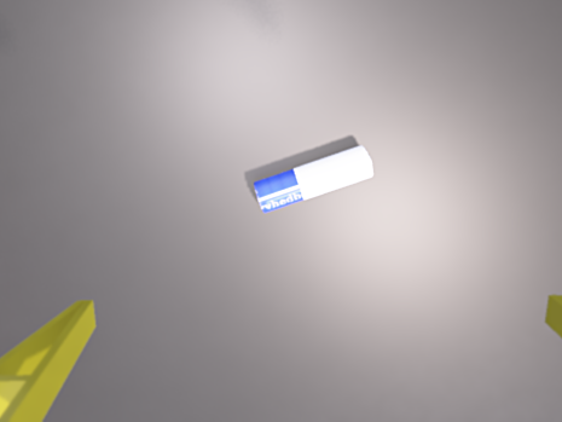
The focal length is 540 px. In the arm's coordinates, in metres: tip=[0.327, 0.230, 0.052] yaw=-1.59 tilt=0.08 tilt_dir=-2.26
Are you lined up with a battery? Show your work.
Battery: pixel (313, 178)
Where the gripper would land: (269, 161)
Offset right in the picture ≈ 0.017 m
Offset up in the picture ≈ -0.005 m
Picture right, in the arm's axes = (cos(yaw), sin(yaw)) = (cos(-1.59), sin(-1.59)) = (-0.019, -1.000)
Picture up, in the arm's axes = (-sin(yaw), cos(yaw)) = (1.000, -0.019)
Move = offset right * picture right + offset up * picture up = 0.017 * (-0.019, -1.000) + (-0.005) * (1.000, -0.019) = (-0.005, -0.017) m
Goal = tip + move = (0.327, 0.230) + (-0.005, -0.017) = (0.322, 0.213) m
Length of the move = sqrt((-0.005)^2 + (-0.017)^2) = 0.018 m
Lined up (within 0.02 m)? 0.018 < 0.02, so yes
